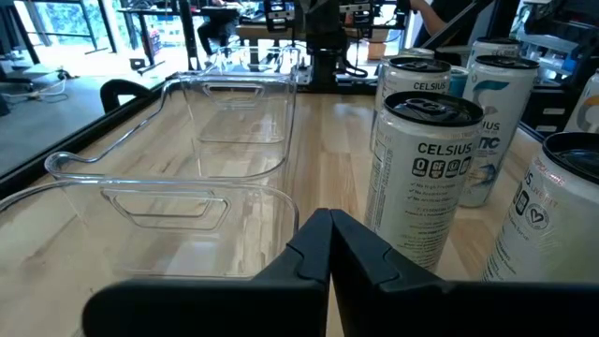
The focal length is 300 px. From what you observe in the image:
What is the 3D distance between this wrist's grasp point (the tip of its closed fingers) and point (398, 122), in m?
0.095

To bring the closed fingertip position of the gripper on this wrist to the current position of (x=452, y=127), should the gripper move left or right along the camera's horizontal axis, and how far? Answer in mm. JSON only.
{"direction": "right", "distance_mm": 72}

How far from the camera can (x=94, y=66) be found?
3.253 m

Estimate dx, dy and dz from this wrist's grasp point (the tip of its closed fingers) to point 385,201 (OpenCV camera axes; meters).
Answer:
(0.045, 0.001, 0.091)

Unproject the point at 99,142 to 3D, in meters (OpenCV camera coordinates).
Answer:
(-0.279, -0.039, 0.413)

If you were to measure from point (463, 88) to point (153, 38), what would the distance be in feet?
11.707

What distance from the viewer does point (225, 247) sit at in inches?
10.32

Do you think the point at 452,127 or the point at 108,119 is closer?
the point at 452,127

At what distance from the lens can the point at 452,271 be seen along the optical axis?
0.246m

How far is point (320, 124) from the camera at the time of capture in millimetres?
466

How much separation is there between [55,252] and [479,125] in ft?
1.095

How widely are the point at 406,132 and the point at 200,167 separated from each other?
26.6 cm

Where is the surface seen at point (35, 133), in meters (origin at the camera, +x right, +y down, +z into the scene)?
(-1.940, -0.277, 2.176)

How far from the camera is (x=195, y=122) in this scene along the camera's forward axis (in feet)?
1.530

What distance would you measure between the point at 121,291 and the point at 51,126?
9.638 feet

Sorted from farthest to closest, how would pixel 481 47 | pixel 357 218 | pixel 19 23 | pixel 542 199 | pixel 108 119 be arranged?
pixel 19 23 → pixel 108 119 → pixel 481 47 → pixel 357 218 → pixel 542 199

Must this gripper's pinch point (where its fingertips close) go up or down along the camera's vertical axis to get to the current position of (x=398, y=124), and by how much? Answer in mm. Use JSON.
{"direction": "up", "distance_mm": 46}

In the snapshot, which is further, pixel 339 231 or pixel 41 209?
pixel 41 209

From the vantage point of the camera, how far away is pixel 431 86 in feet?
0.848

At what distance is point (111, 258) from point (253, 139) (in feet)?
0.741

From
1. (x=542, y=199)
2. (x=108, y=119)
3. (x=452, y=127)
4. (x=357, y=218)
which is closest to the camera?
(x=542, y=199)

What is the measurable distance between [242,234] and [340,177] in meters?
0.133

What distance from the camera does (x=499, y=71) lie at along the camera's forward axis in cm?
27.6

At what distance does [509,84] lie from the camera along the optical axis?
0.276 metres

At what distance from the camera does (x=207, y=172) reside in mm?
355

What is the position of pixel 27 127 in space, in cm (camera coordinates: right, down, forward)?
(-205.9, -32.8, 224.6)
